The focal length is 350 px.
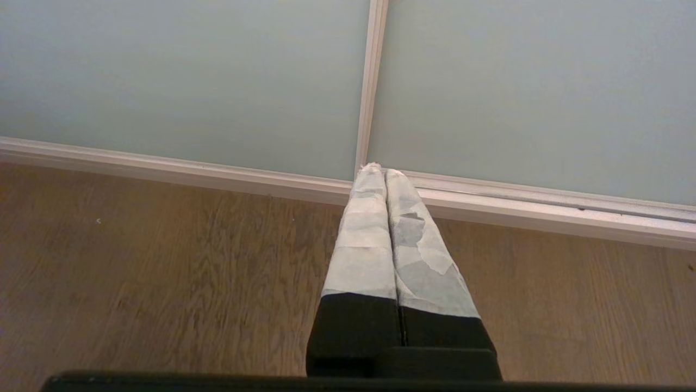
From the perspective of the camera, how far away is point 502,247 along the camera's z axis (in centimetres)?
71.3

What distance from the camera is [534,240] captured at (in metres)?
0.72

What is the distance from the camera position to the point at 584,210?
2.389ft

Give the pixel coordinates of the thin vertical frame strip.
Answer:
(370, 82)

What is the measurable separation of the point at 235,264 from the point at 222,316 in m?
0.10

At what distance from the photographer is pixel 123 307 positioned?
25.30 inches

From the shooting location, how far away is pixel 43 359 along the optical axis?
1.972 ft

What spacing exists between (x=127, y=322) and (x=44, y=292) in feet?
0.60

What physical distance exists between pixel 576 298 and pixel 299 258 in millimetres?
546

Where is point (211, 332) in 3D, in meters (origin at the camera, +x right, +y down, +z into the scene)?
(-0.246, 0.242, 0.625)

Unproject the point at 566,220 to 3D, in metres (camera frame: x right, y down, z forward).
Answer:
(0.454, 0.047, 0.725)

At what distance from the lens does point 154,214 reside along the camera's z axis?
0.73 meters

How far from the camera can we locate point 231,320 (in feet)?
2.08

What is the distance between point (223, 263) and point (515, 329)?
56.9 centimetres

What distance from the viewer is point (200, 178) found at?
2.442 feet
